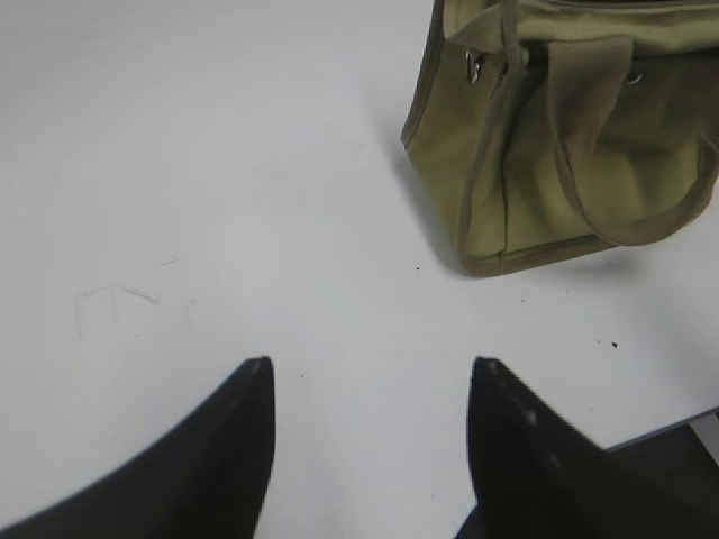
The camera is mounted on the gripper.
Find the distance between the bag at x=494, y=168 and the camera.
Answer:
0.376 m
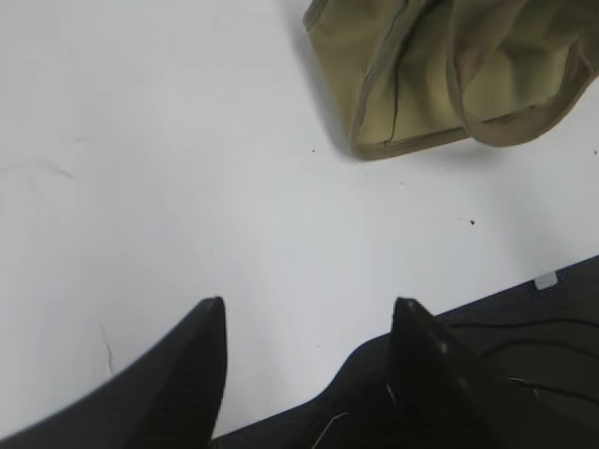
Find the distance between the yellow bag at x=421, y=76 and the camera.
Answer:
0.355 m
